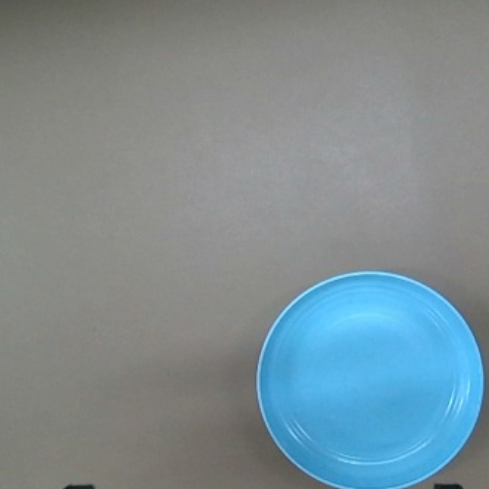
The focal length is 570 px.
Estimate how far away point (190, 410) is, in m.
0.533
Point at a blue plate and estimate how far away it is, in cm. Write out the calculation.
Location: (371, 371)
Endpoints: (258, 382), (482, 382)
Size in the image = 482 - 258 = 224 px
True size: about 19.6 cm
Distance = focal length * true size / size in the image = 570 * 19.6 / 224 = 49.9 cm
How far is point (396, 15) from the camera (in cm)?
49.9
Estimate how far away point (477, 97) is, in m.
0.500
